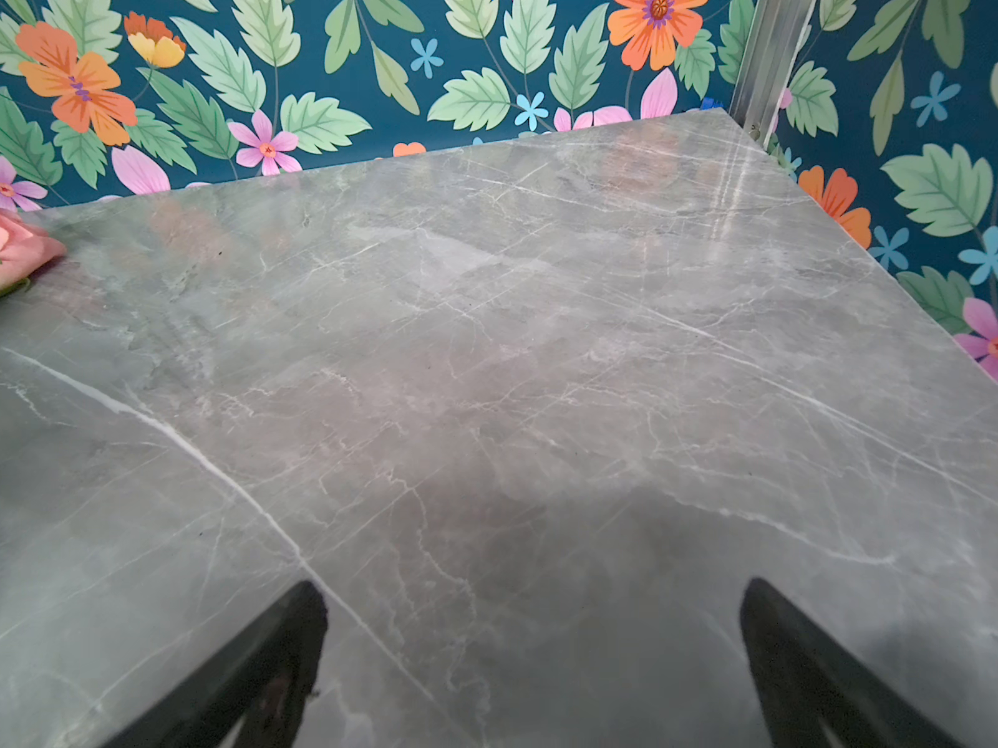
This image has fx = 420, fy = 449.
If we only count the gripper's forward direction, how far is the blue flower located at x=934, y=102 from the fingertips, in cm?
25.9 cm
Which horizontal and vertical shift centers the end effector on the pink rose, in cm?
left by 34.6 cm; up by 2.0 cm
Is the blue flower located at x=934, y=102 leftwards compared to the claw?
no
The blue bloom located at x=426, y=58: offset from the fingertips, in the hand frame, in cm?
left by 8.1 cm; up by 14.6 cm; forward by 35.7 cm
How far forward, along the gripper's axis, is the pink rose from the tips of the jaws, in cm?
22.8 cm
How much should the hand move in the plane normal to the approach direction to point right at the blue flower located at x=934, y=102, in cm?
right by 27.1 cm; up by 10.9 cm
